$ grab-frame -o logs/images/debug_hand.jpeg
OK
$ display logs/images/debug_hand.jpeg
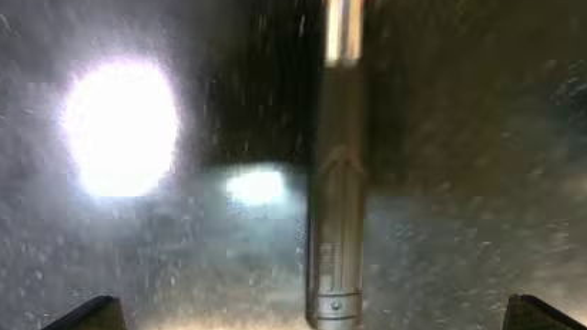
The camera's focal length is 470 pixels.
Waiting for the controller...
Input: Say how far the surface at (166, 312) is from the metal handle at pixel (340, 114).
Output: 0.112 m
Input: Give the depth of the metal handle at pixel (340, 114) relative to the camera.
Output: 0.162 m
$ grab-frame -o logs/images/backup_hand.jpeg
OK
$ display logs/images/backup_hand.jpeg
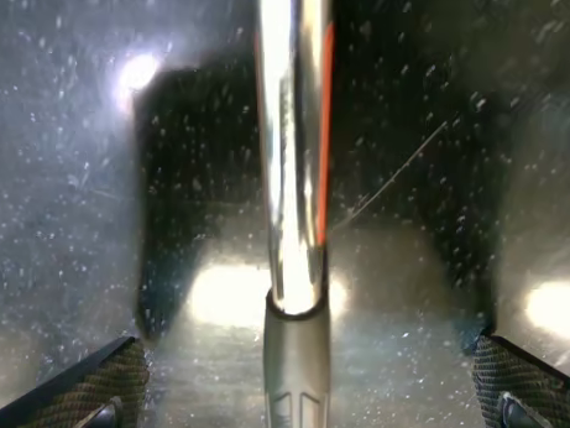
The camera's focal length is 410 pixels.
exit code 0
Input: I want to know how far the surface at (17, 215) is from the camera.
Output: 0.095 m
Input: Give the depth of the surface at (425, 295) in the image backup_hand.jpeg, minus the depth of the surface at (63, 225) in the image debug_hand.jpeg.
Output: -0.088 m
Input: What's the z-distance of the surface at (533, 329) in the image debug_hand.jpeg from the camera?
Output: 0.085 m
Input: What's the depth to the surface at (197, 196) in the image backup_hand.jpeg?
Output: 0.087 m
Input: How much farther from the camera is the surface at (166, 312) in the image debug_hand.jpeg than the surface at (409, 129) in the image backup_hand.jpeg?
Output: 0.122 m
